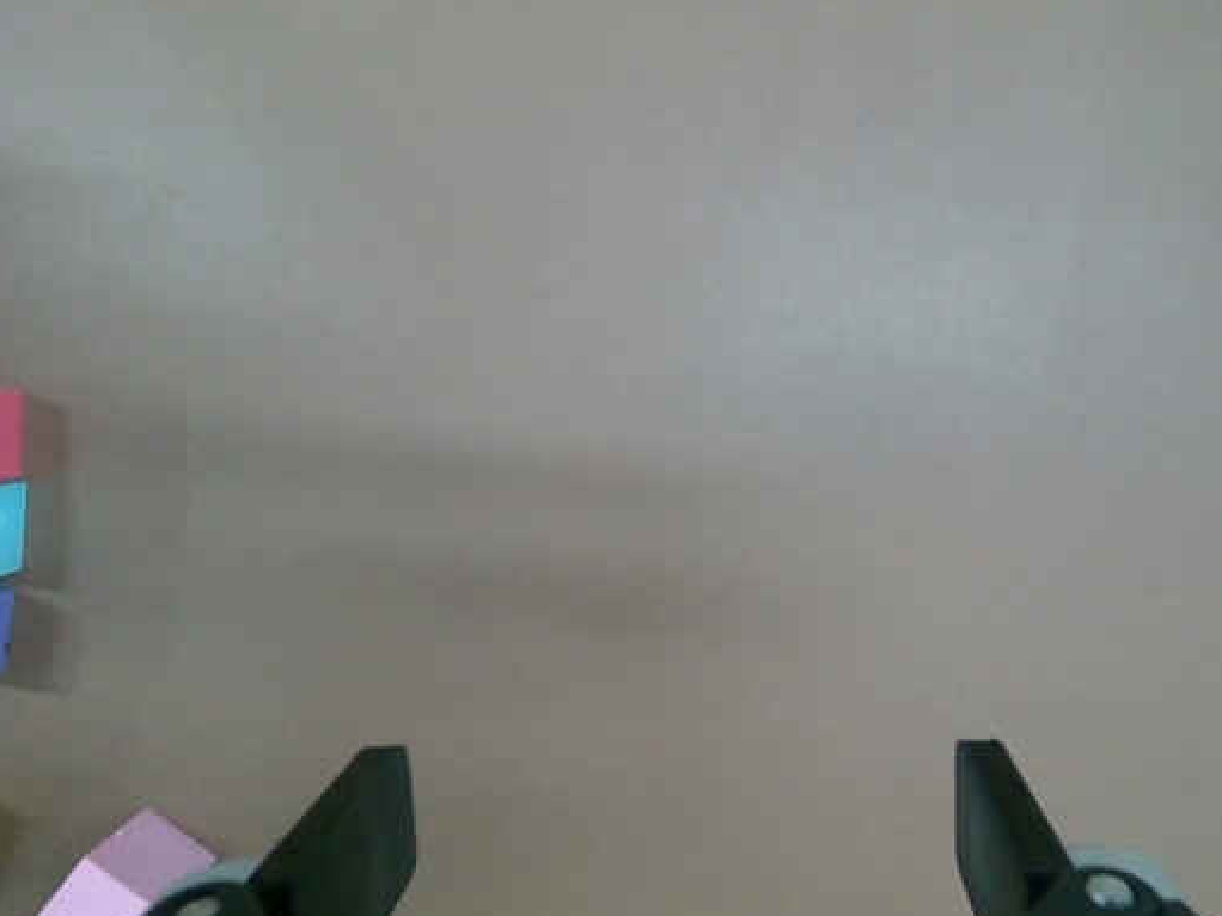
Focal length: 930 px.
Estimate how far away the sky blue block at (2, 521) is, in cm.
62.3
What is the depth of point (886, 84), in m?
0.603
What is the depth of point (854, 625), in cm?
62.6
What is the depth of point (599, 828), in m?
0.635
